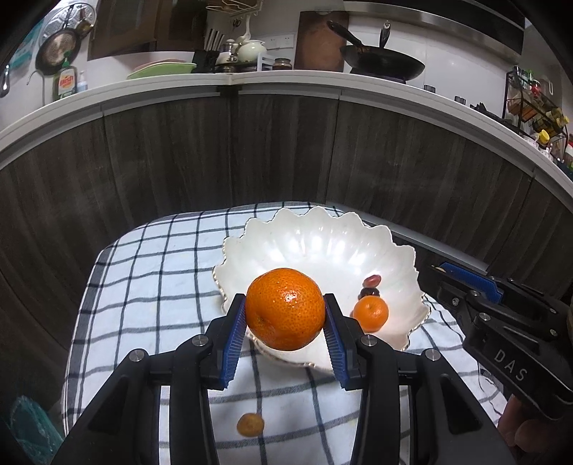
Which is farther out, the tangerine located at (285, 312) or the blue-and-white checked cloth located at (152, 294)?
blue-and-white checked cloth
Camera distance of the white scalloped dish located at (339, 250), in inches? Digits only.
14.5
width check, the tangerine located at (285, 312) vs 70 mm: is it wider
No
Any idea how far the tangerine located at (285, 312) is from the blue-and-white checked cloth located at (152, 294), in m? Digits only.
0.277
